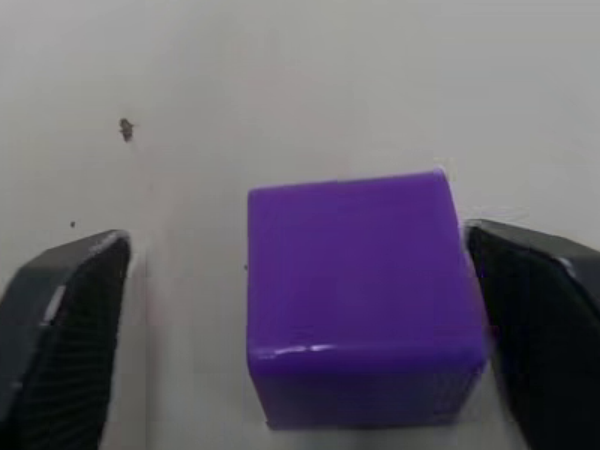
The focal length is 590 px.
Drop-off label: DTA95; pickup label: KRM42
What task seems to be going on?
The gripper seems to be picking up or placing a purple block.

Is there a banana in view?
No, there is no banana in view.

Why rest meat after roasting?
Resting lets the meat hold on to more of its juices when it is cut.

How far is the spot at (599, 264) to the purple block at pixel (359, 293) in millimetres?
31

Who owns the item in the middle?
Can't tell from the photo.

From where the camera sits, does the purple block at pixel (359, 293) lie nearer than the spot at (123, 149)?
Yes

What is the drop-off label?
The drop-off label is DTA95.

